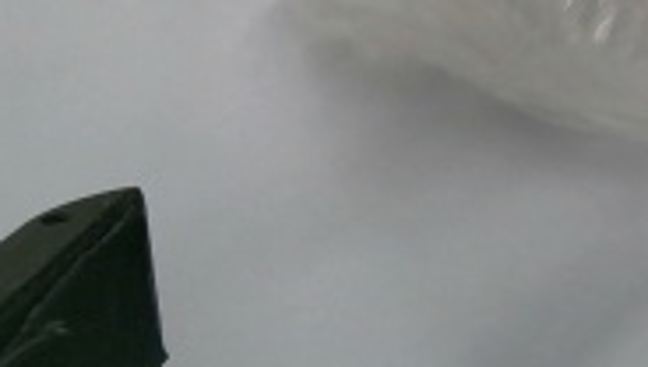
Does the point at x=22, y=322 lie beyond 3 centimeters of the camera? Yes or no?
Yes
Can you tell me whether the point at x=276, y=308 or the point at x=114, y=86 is closer to the camera?
The point at x=276, y=308
Looking at this photo, what's the depth of the point at x=184, y=337? Round it.
18 centimeters
Which is nearest the camera out of the point at x=258, y=241 and the point at x=149, y=65?
The point at x=258, y=241
